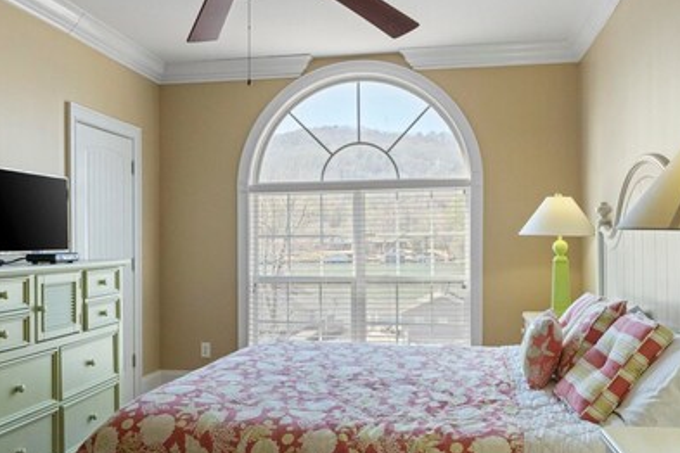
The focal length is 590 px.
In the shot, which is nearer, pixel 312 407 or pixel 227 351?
pixel 312 407

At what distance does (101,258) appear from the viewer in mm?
4145

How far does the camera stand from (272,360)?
280cm

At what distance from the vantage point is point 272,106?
474cm

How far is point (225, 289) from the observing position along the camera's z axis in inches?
188

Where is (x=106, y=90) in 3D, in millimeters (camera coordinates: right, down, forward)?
(-1653, -956, 4228)

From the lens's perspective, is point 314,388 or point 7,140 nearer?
point 314,388

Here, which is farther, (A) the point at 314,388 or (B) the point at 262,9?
(B) the point at 262,9

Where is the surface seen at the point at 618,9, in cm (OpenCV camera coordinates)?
(153, -119, 329)

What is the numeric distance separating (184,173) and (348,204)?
1394 millimetres

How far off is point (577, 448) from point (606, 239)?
194 centimetres

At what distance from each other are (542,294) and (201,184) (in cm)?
280

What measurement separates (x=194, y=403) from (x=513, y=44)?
11.4 ft

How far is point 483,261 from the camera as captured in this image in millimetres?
4398

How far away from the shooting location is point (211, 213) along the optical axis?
4830 millimetres

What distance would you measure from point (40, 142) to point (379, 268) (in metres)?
2.49

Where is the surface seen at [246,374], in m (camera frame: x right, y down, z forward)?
(-0.40, 0.64, 2.53)

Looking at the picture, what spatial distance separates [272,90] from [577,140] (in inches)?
92.4

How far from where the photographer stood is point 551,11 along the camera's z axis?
377 cm

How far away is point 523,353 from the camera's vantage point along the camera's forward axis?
2.40 meters

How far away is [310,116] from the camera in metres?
4.78

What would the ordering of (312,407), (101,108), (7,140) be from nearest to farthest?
(312,407) < (7,140) < (101,108)

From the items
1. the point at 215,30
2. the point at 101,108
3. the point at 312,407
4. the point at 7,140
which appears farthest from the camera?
the point at 101,108
